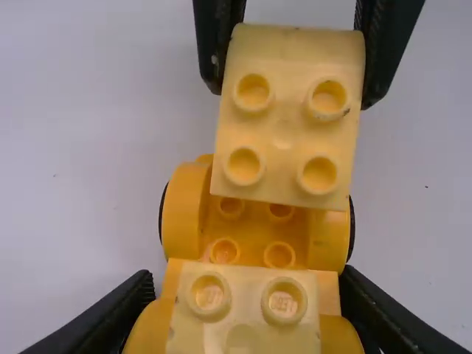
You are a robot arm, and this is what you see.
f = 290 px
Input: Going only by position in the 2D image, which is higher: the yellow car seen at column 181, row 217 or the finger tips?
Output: The yellow car seen at column 181, row 217
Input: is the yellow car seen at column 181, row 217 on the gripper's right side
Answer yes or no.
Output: No
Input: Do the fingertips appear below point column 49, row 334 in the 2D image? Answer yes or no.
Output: No
